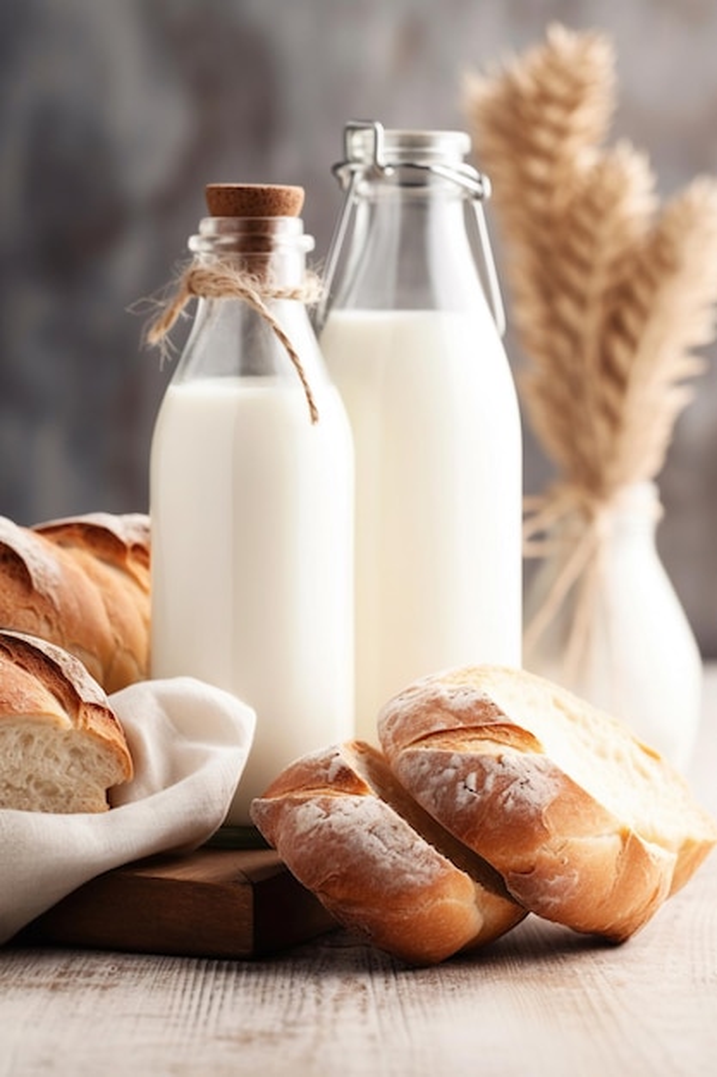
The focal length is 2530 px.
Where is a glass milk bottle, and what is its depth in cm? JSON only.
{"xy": [253, 494], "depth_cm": 95.8}
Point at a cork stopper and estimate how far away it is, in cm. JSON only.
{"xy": [253, 200], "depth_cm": 95.7}
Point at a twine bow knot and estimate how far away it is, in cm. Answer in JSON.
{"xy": [243, 291], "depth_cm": 95.4}
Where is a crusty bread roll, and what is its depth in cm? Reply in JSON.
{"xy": [382, 855], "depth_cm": 84.4}
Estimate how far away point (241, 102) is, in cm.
153.3
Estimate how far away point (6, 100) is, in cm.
150.1
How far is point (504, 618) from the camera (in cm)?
103.0
